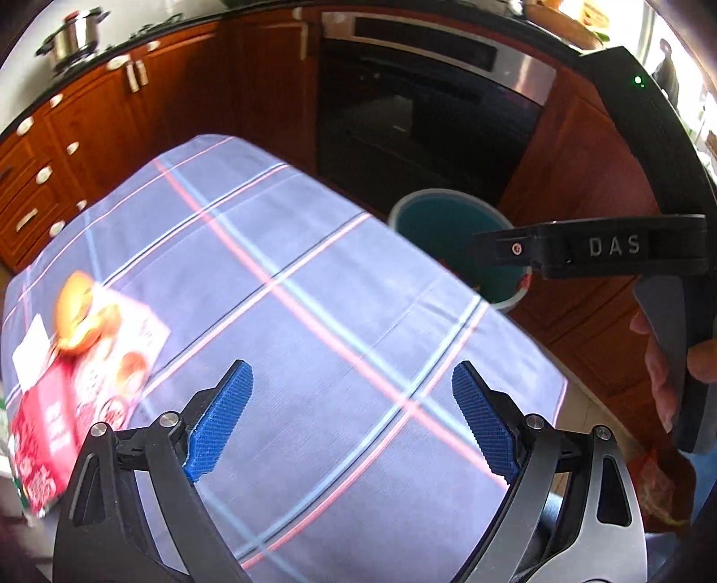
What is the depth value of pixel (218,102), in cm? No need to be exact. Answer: ~82 cm.
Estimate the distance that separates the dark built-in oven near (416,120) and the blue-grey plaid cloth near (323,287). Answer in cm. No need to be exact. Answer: ~52 cm.
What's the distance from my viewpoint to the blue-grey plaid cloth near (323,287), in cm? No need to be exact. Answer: ~23 cm.
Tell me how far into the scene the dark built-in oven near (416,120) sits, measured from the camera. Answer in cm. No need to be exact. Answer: ~53 cm.
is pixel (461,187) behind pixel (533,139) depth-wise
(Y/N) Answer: Y.
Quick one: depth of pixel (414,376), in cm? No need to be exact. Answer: ~19 cm.
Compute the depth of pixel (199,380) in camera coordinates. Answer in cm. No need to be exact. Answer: ~18 cm.
